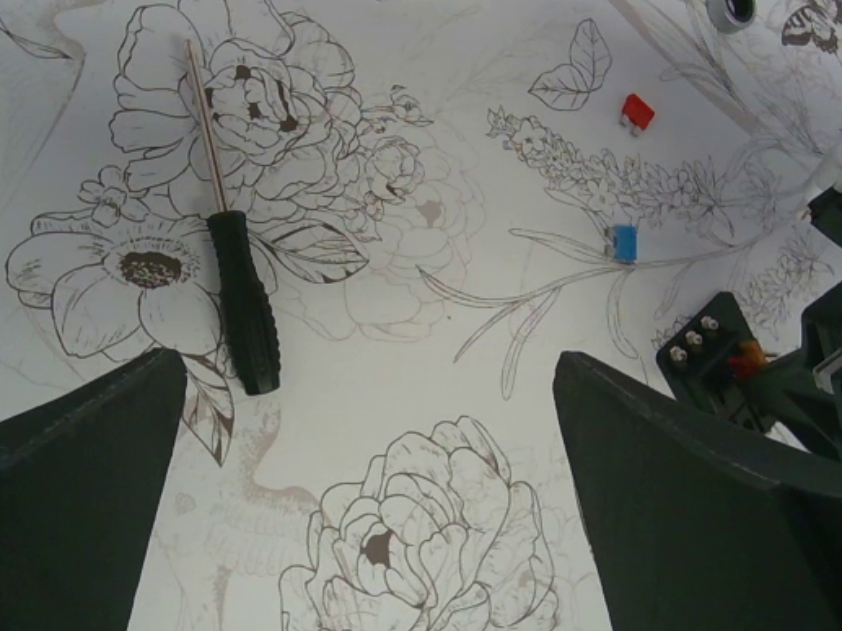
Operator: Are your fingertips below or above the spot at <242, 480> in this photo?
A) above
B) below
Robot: A
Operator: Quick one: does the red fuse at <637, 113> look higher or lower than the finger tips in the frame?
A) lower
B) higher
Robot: B
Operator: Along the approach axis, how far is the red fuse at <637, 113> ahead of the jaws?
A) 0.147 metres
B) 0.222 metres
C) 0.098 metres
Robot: B
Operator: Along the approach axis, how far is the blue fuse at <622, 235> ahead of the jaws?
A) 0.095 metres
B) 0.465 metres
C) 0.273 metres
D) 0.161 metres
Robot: D
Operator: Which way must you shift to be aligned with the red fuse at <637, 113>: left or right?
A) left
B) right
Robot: B
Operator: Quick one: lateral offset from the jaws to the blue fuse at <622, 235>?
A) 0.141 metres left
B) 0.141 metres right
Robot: B
